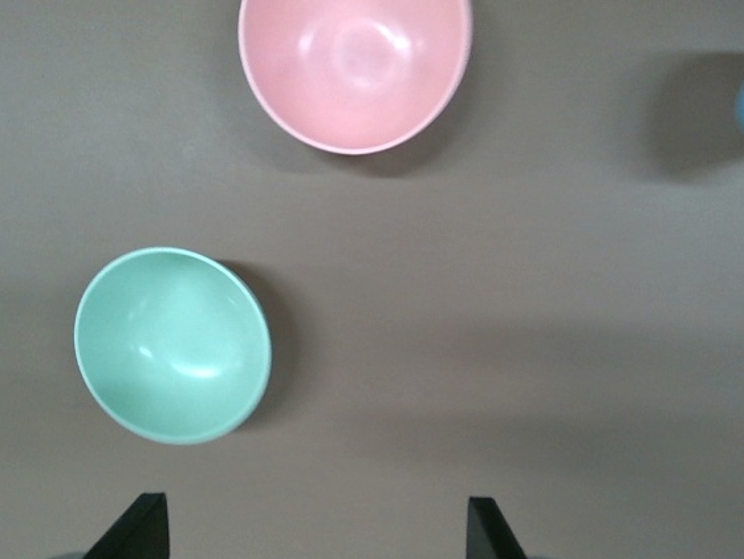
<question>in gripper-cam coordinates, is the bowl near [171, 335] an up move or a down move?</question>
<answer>Up, in the image.</answer>
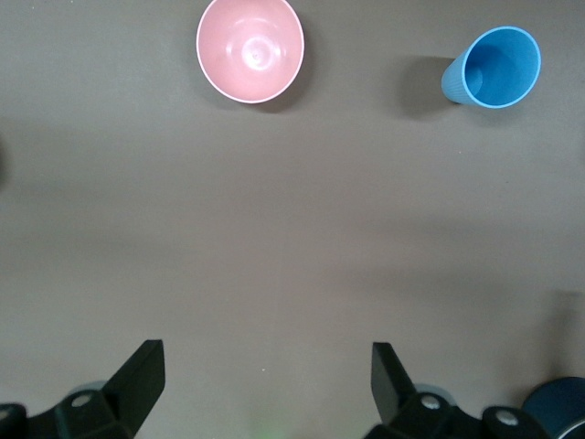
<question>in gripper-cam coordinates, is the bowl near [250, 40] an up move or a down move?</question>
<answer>Up, in the image.</answer>
